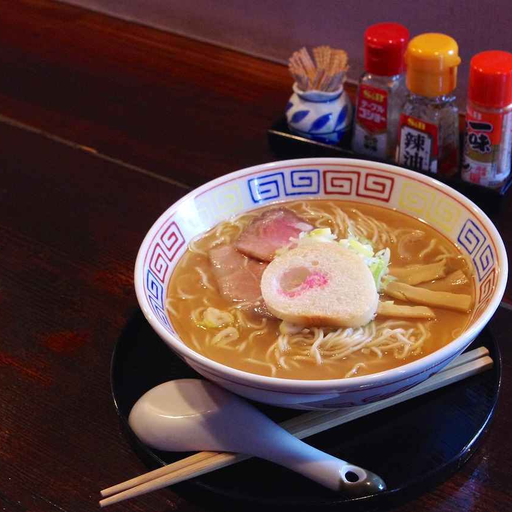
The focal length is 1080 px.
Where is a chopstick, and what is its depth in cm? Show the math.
Pixel: (294, 427)
Edges: (99, 501), (491, 359)
Size in pixels = √((491 - 99)² + (501 - 359)²) = 417 px
Real size ≈ 21.5 cm
Depth = focal length · real size / size in pixels = 1080 · 21.5 / 417 = 55.7 cm
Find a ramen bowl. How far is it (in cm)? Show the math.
Pixel: (332, 189)
Edges: (135, 272), (505, 256)
Size in pixels = √((505 - 135)² + (272 - 256)²) = 370 px
Real size ≈ 21.3 cm
Depth = focal length · real size / size in pixels = 1080 · 21.3 / 370 = 62.2 cm
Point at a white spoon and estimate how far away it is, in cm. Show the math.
Pixel: (235, 434)
Edges: (140, 399), (385, 487)
Size in pixels = √((385 - 140)² + (487 - 399)²) = 260 px
Real size ≈ 13.2 cm
Depth = focal length · real size / size in pixels = 1080 · 13.2 / 260 = 54.8 cm
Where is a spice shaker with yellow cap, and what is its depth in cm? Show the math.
Pixel: (430, 106)
Edges: (429, 171), (432, 32)
Size in pixels = √((432 - 429)² + (171 - 32)²) = 139 px
Real size ≈ 9.1 cm
Depth = focal length · real size / size in pixels = 1080 · 9.1 / 139 = 70.7 cm
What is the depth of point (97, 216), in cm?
74.9
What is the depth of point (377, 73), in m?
0.731
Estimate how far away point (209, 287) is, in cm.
63.0
